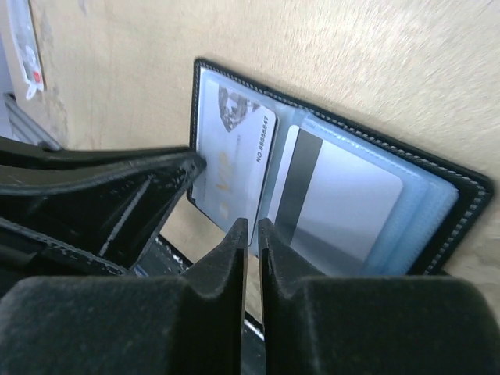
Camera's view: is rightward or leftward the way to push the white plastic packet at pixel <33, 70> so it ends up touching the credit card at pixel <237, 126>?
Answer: Rightward.
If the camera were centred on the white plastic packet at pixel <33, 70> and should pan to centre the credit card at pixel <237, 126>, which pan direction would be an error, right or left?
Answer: Left.
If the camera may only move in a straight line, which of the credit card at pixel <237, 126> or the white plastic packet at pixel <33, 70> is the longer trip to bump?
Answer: The white plastic packet.
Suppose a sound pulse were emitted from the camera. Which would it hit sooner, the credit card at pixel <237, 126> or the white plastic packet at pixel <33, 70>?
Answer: The credit card.
